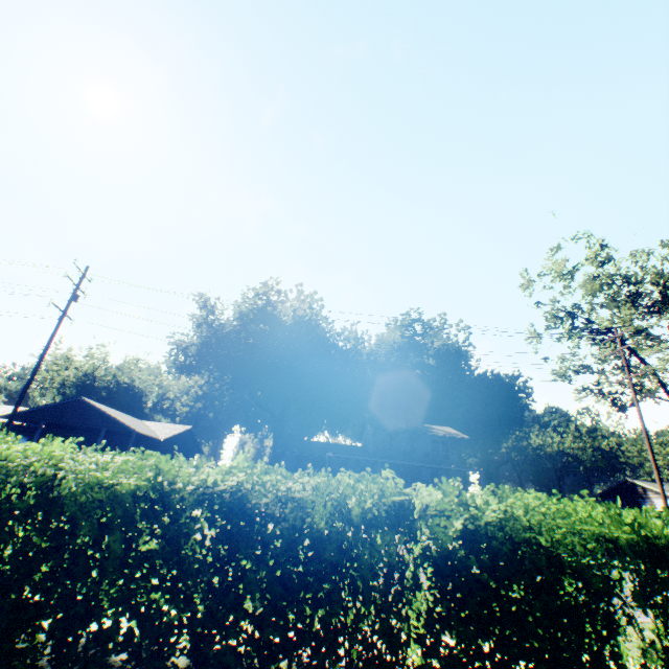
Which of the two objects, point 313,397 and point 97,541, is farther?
point 313,397

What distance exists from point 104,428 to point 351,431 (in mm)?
55201

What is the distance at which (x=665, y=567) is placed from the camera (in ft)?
9.58

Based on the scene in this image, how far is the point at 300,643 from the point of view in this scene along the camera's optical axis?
8.23 feet

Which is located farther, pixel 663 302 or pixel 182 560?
pixel 663 302

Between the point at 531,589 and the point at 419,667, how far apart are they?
3.67ft

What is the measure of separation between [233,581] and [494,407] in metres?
60.5

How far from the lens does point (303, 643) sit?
98.7 inches

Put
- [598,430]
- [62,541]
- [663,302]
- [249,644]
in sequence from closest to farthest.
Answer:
[249,644] < [62,541] < [663,302] < [598,430]

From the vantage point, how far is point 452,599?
8.91 feet

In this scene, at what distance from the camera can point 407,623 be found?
10.3 ft

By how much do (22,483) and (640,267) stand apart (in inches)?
1157

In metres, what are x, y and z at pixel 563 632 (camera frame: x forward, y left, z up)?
(2.64, -1.81, -2.36)

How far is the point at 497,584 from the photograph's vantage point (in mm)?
2832

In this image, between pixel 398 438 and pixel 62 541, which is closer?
pixel 62 541

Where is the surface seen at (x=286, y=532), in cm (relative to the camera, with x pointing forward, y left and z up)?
(285, 40, -169)

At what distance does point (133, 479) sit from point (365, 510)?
2172 mm

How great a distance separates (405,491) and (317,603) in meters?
1.24

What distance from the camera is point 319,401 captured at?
53.1 metres

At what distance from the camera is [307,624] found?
265cm

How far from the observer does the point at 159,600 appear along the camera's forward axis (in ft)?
10.4

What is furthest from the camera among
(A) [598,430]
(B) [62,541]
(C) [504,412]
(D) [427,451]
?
(A) [598,430]

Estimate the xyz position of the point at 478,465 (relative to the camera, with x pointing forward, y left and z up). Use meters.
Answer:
(75.50, -32.44, -29.61)
